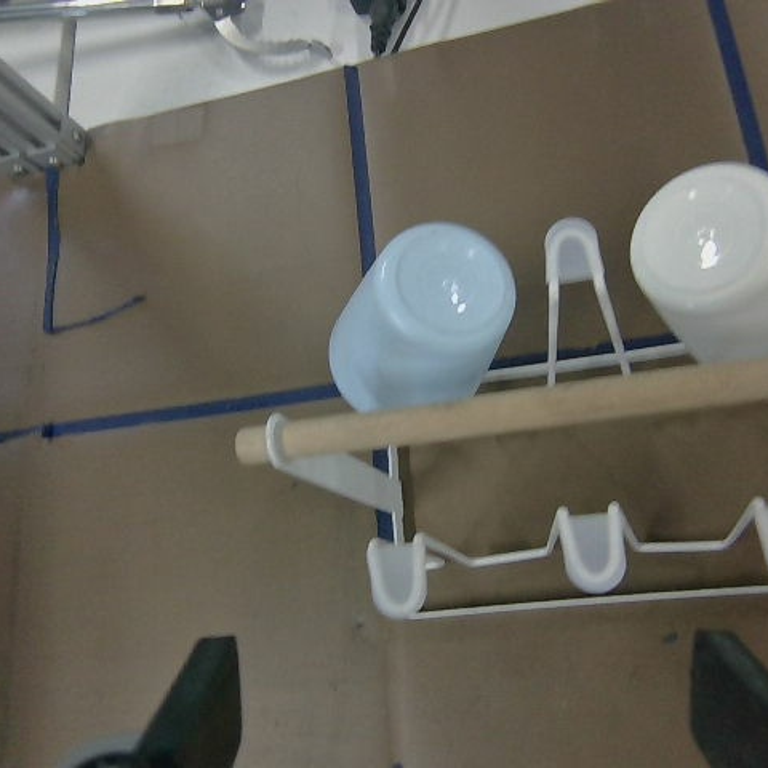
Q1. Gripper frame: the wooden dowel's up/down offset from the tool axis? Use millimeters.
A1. up by 40

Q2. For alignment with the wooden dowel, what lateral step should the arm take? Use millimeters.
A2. right by 45

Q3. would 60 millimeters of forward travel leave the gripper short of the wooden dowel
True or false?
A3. True.

